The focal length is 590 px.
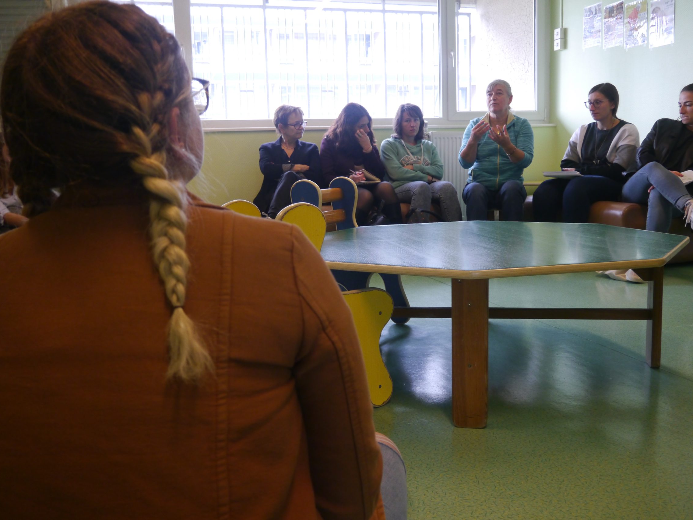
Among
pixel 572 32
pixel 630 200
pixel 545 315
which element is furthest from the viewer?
pixel 572 32

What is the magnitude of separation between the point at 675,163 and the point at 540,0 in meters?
2.47

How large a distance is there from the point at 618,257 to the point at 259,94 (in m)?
3.98

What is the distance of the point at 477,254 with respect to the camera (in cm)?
189

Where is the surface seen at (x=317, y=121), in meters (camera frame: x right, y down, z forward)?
(-0.26, -1.24, 5.24)

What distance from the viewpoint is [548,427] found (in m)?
1.72

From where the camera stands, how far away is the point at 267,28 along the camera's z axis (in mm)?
5093

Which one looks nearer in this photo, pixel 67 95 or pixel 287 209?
pixel 67 95

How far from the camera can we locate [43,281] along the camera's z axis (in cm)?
53

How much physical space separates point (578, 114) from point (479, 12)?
1381 mm

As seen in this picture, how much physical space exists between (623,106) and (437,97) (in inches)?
65.0

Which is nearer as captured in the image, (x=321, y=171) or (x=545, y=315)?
(x=545, y=315)

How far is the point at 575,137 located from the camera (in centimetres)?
475

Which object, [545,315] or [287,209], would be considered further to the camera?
[545,315]

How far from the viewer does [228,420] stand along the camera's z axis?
52 cm

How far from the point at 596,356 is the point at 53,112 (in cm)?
226

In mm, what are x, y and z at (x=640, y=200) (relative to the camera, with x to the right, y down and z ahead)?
(2013, -407, 4034)

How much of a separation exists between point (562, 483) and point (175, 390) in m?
1.20

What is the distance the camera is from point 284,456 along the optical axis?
0.57 m

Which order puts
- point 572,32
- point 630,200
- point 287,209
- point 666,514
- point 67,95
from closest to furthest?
point 67,95
point 666,514
point 287,209
point 630,200
point 572,32

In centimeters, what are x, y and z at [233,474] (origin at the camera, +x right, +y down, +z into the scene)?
(-10, 19, 53)

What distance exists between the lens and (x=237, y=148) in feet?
16.3

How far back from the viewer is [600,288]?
138 inches
